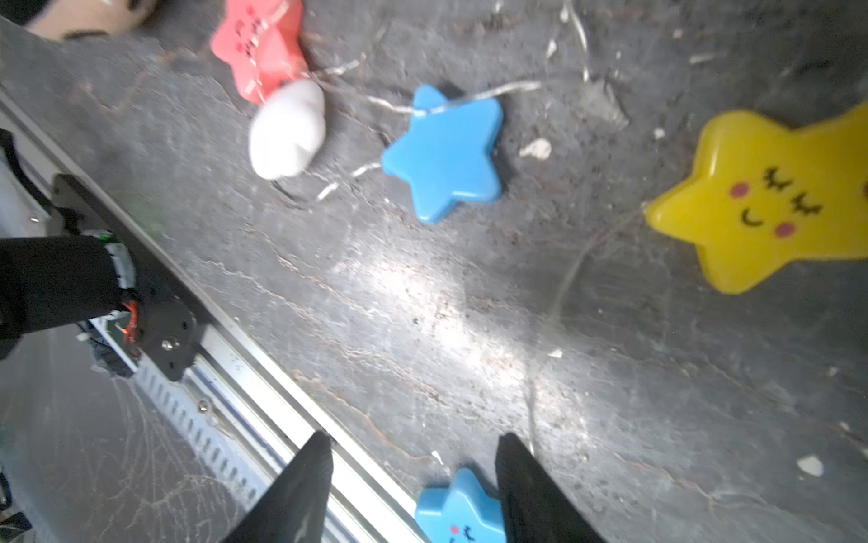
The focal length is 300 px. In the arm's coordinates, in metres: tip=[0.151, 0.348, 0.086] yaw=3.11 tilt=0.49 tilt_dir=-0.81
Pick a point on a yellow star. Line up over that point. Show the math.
Yellow star: pixel (770, 204)
Going straight down, the gripper lands at: (469, 355)
Error right in the image ≈ 0.102 m
Error up in the image ≈ 0.071 m
Image right, in the arm's axes = (cos(yaw), sin(yaw)) = (cos(3.11), sin(3.11)) = (-1.000, 0.032)
Image up, in the arm's axes = (-sin(yaw), cos(yaw)) = (-0.032, -1.000)
Move = error right * image right + error up * image up = 0.102 * (-1.000, 0.032) + 0.071 * (-0.032, -1.000) = (-0.104, -0.068) m
New position = tip + move = (0.151, 0.348) + (-0.104, -0.068) = (0.047, 0.280) m
Distance to move = sqrt((-0.104)^2 + (-0.068)^2) = 0.124 m
Lined up already (within 0.02 m)? 0.124 >= 0.02, so no
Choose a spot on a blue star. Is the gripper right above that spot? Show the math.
Blue star: pixel (438, 157)
Going straight down, the gripper lands at: (469, 355)
Error right in the image ≈ -0.013 m
Error up in the image ≈ 0.094 m
Image right, in the arm's axes = (cos(yaw), sin(yaw)) = (cos(3.11), sin(3.11)) = (-1.000, 0.032)
Image up, in the arm's axes = (-sin(yaw), cos(yaw)) = (-0.032, -1.000)
Move = error right * image right + error up * image up = -0.013 * (-1.000, 0.032) + 0.094 * (-0.032, -1.000) = (0.010, -0.094) m
New position = tip + move = (0.151, 0.348) + (0.010, -0.094) = (0.161, 0.254) m
Distance to move = sqrt(0.010^2 + (-0.094)^2) = 0.095 m
Lined up (within 0.02 m)? 0.095 >= 0.02, so no
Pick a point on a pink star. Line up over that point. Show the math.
Pink star: pixel (254, 42)
Going straight down, the gripper lands at: (469, 355)
Error right in the image ≈ -0.116 m
Error up in the image ≈ 0.156 m
Image right, in the arm's axes = (cos(yaw), sin(yaw)) = (cos(3.11), sin(3.11)) = (-1.000, 0.032)
Image up, in the arm's axes = (-sin(yaw), cos(yaw)) = (-0.032, -1.000)
Move = error right * image right + error up * image up = -0.116 * (-1.000, 0.032) + 0.156 * (-0.032, -1.000) = (0.111, -0.160) m
New position = tip + move = (0.151, 0.348) + (0.111, -0.160) = (0.262, 0.188) m
Distance to move = sqrt(0.111^2 + (-0.160)^2) = 0.195 m
Lined up already (within 0.02 m)? 0.195 >= 0.02, so no
